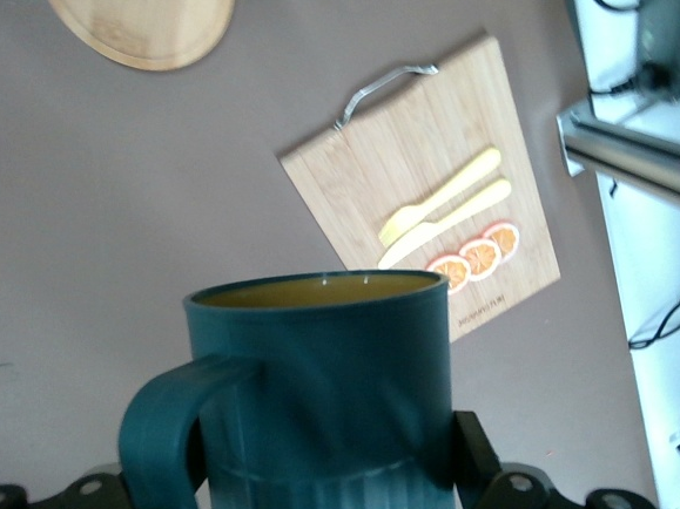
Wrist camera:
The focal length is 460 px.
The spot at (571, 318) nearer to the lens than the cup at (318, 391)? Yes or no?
No.
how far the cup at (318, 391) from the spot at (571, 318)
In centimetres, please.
67.2 centimetres.
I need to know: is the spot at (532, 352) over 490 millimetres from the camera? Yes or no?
Yes.
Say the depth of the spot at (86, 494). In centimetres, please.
10.6 centimetres.
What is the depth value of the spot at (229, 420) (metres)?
0.107 metres.
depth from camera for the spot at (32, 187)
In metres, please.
0.408 metres.
